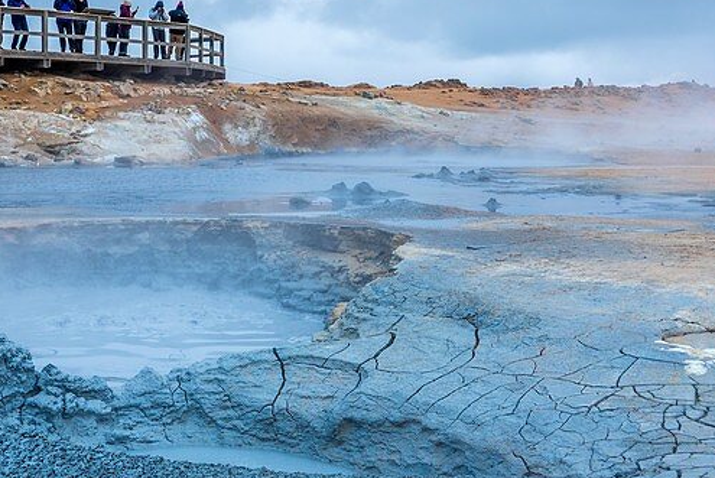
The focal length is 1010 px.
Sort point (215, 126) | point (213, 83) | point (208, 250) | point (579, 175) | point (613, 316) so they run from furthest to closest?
point (213, 83) → point (215, 126) → point (579, 175) → point (208, 250) → point (613, 316)

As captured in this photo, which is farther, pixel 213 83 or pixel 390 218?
pixel 213 83

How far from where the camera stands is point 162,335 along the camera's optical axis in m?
6.75

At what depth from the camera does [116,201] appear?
1216cm

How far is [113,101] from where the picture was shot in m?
24.5

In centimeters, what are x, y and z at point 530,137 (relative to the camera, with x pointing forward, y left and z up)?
(3013, -500, 299)

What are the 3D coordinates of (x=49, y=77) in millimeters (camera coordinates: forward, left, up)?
(25370, 8011, 4203)

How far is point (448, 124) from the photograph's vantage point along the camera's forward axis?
29.8 meters

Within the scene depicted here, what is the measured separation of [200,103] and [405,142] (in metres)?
5.81

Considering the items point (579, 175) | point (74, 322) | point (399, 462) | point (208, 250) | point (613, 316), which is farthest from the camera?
point (579, 175)

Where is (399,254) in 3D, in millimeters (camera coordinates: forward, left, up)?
(7720, -302, -113)

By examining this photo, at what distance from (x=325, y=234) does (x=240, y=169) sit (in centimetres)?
1133

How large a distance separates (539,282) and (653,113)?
36386mm

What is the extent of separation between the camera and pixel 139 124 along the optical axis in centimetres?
2312

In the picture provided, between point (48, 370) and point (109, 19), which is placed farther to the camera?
point (109, 19)

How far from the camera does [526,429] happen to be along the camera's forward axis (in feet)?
13.4

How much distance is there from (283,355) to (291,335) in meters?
1.92

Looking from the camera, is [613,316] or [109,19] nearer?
[613,316]

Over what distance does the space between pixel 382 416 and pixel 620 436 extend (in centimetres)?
92

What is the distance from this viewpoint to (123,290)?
840cm

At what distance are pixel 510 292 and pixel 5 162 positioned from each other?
51.3 ft

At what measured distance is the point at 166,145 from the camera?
2296 cm

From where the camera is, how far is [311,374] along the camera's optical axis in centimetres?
472
